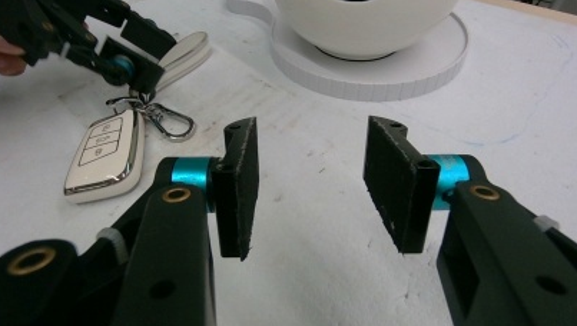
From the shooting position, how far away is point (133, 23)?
0.802 ft

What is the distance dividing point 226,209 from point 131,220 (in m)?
0.023

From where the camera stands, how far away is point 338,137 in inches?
8.04

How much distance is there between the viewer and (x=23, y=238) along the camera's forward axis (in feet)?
0.554

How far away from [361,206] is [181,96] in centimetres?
16.2

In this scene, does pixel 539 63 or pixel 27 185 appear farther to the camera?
pixel 539 63

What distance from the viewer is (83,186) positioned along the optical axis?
6.89 inches

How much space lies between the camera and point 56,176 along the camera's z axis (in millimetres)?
196

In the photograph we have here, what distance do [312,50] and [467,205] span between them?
8.18 inches

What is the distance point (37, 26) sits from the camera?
16.8 cm

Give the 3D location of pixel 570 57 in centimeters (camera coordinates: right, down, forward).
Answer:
(22.6, -8.4, 24.8)

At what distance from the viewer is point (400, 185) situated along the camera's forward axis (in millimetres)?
89

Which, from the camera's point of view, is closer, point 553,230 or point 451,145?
point 553,230

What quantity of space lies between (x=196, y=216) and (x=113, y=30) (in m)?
0.336

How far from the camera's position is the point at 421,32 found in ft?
0.670

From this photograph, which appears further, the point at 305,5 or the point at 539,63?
the point at 539,63

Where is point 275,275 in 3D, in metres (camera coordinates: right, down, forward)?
(-0.006, 0.054, 0.149)

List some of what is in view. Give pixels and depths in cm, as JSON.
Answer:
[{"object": "white bowl", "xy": [364, 16], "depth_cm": 18.4}, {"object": "metal clip", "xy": [166, 120], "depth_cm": 22.4}, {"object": "white loop strap", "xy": [185, 53], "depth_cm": 25.9}, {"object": "white car key fob", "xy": [103, 155], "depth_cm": 18.9}]
